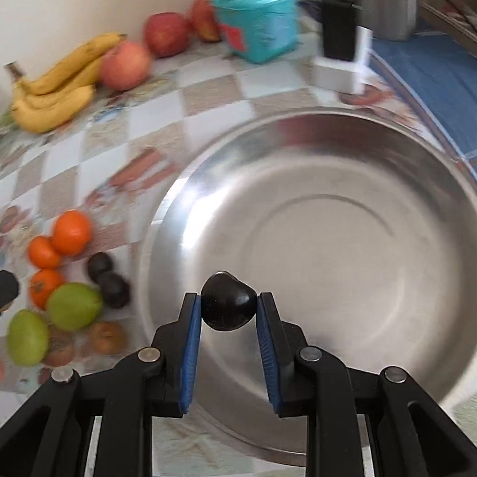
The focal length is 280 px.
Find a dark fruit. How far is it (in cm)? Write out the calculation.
Location: (228, 307)
Opposite edges: (202, 288), (249, 320)
Apparent size = sqrt((249 - 202)^2 + (320 - 288)^2) = 57 px
Real size: about 2.6 cm
Distance from the camera = focal length * real size / apparent size = 280 * 2.6 / 57 = 12.8 cm
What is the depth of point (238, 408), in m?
0.135
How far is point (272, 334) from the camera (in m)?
0.090
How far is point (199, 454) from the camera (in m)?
0.138
